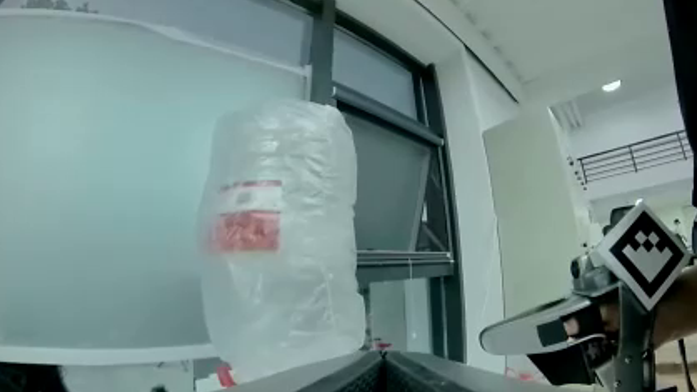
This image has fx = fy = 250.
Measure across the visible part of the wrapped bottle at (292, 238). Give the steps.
Real size ≈ 26.3 cm
Endpoints: (199, 243), (354, 235)
Size in the image = √((354 - 199)² + (243 - 235)²) = 155 px
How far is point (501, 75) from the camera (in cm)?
226.7
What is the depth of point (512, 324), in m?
0.189
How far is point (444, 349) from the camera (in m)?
1.642
